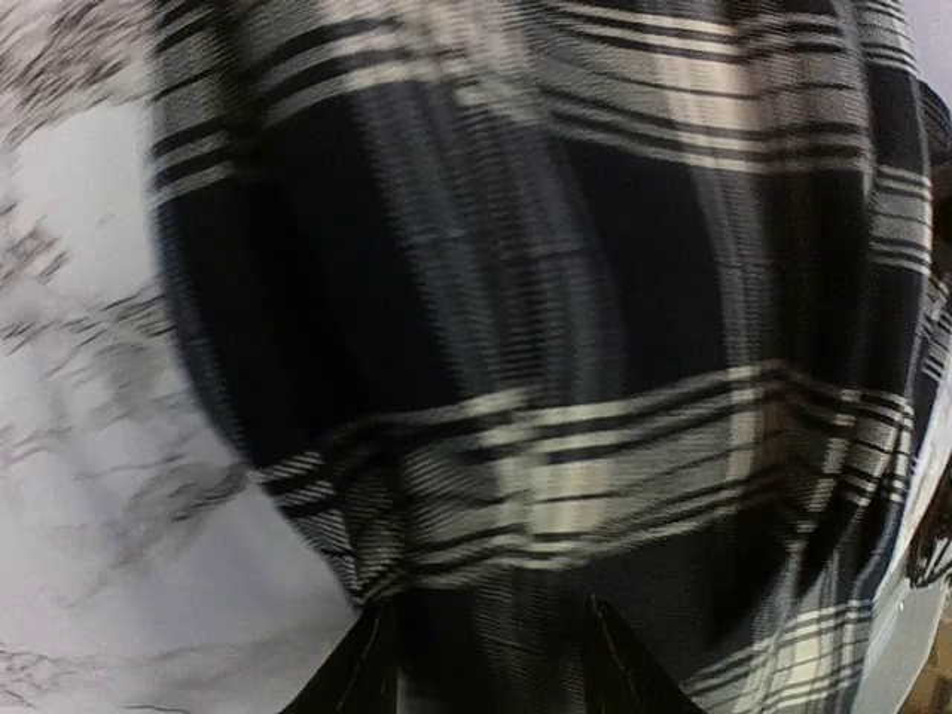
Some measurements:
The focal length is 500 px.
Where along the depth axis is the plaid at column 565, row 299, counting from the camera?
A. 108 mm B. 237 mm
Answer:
A. 108 mm
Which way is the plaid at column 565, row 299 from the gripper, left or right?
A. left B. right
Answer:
B. right
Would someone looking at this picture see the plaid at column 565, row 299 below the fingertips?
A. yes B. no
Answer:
B. no
